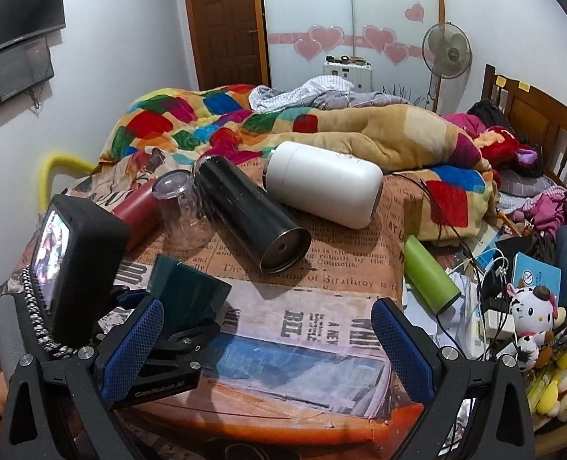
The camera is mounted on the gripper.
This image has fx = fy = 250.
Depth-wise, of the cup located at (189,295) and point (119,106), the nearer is the cup located at (189,295).
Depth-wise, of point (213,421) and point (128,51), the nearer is point (213,421).
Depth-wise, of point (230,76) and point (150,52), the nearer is point (150,52).
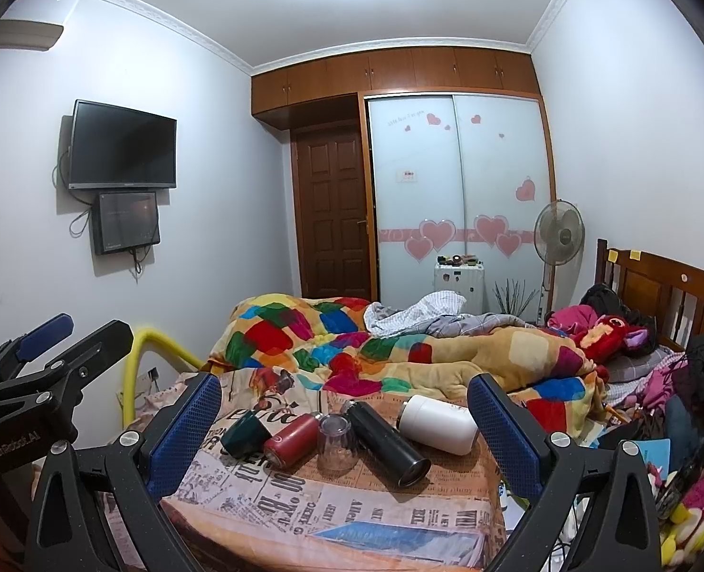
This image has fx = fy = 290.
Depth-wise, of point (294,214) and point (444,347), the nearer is point (444,347).
